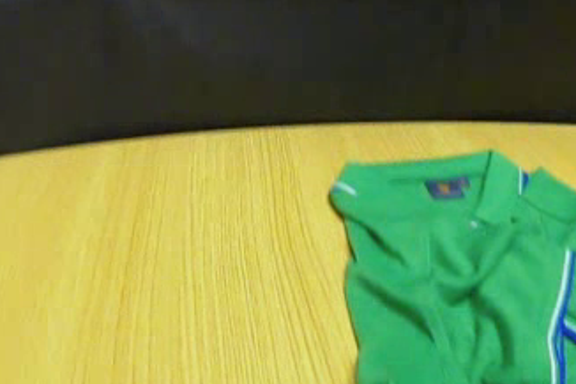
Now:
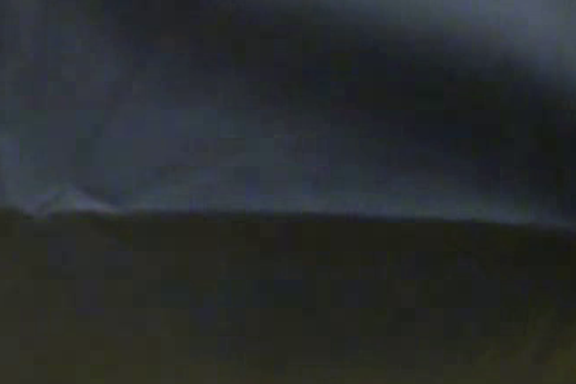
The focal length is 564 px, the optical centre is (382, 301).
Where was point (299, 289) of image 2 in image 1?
[277, 17]
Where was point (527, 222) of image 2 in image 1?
out of view
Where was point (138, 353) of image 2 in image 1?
[176, 67]
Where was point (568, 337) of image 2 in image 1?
[464, 61]
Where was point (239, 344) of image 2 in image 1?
[240, 57]
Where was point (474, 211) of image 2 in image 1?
out of view
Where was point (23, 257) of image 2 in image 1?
[110, 8]
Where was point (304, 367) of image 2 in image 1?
[282, 74]
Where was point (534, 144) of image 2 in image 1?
out of view
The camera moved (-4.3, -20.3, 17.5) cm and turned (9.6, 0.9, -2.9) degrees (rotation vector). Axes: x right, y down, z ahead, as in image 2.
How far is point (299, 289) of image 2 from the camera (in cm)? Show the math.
Same point in image 1: (277, 17)
Lens distortion: too large to triangulate
Estimated depth ≈ 29.8 cm
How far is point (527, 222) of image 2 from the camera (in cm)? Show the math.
Same point in image 1: out of view, so can't triangulate
Estimated depth ≈ 30.3 cm
